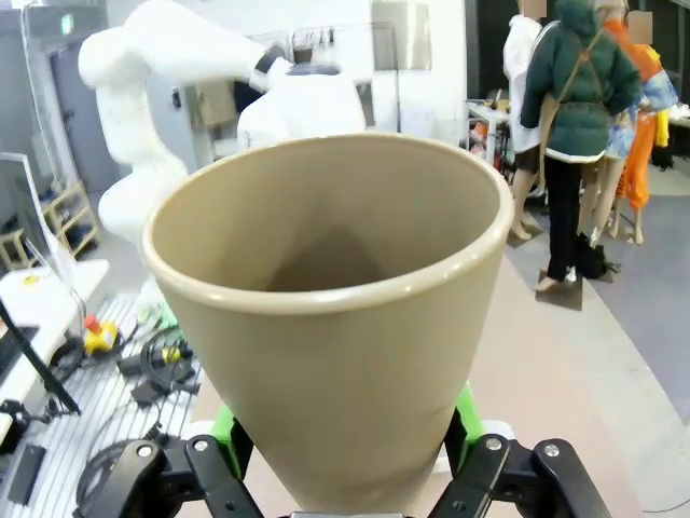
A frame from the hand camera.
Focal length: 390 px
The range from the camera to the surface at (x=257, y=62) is 0.5 m.
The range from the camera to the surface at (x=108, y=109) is 0.6 m.
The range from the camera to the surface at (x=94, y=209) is 3.7 m.
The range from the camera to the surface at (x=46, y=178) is 2.6 m.
